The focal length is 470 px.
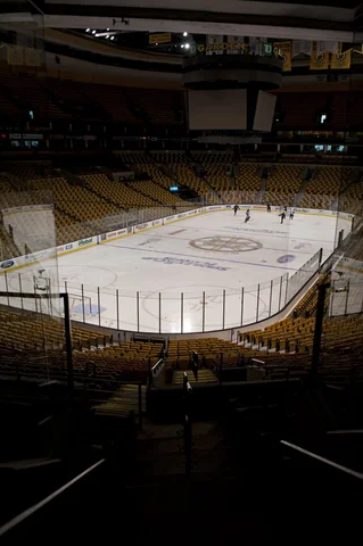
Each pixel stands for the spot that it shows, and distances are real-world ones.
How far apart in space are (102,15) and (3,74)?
34.9 inches

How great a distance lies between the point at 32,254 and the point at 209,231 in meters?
24.4

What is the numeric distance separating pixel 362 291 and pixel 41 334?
27.3 ft

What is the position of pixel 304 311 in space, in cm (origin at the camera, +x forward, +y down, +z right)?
(1432, 116, 373)

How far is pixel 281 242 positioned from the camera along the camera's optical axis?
87.3ft

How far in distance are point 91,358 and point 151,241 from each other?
1740 centimetres

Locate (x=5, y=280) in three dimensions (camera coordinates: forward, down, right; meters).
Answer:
(8.37, 0.13, -3.13)

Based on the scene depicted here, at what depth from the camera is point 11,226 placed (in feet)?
22.9

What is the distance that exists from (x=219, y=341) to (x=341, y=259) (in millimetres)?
3609

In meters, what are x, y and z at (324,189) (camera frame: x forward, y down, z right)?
(40.94, -7.22, 12.39)

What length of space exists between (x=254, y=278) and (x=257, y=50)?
9473mm

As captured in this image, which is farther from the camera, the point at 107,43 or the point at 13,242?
the point at 107,43

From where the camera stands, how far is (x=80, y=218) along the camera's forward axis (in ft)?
92.7

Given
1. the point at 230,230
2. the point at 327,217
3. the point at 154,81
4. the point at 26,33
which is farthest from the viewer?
the point at 154,81

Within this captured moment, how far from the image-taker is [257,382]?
6131 mm

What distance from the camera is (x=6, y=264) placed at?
33.0 feet

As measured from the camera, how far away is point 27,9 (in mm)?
2776

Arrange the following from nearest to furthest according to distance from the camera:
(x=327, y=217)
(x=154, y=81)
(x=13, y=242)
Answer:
(x=13, y=242)
(x=327, y=217)
(x=154, y=81)

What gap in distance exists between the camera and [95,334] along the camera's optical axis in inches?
495

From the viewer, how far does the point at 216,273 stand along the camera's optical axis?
19334mm

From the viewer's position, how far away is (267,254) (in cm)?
2350

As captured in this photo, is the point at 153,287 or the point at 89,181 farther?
the point at 89,181

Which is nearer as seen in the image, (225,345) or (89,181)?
(225,345)
